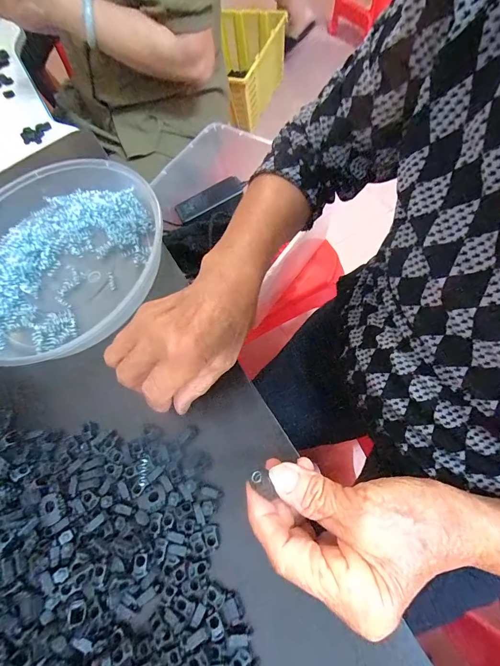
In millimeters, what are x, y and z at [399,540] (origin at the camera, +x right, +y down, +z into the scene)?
(71, 99, 153)

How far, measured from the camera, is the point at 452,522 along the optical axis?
0.160 metres

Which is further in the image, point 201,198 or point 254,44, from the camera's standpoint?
point 254,44

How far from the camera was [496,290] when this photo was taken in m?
0.198

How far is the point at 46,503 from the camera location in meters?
0.242

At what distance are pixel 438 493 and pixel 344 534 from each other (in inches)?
2.16

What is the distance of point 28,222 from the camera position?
14.58 inches

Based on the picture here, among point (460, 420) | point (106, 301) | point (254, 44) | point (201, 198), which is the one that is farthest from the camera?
point (254, 44)

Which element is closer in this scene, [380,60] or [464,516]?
[464,516]

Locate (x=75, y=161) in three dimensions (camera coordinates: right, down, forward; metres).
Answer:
(-0.194, -0.191, 0.358)

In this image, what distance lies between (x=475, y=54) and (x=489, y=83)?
1.7cm

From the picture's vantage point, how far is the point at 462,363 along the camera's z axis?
23.0 centimetres

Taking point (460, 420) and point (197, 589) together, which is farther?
point (460, 420)

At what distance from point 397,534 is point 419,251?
0.185 metres

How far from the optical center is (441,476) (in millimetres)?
277

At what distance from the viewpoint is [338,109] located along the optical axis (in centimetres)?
25.9

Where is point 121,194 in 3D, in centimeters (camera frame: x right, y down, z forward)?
(-14.1, -15.4, 35.5)

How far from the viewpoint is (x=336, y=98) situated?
0.261m

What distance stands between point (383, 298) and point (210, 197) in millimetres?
448

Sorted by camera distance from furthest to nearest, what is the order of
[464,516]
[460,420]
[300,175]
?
[300,175], [460,420], [464,516]

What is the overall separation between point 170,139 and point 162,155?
5.3 cm

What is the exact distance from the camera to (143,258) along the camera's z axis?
1.080 feet

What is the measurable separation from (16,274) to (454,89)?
0.406m
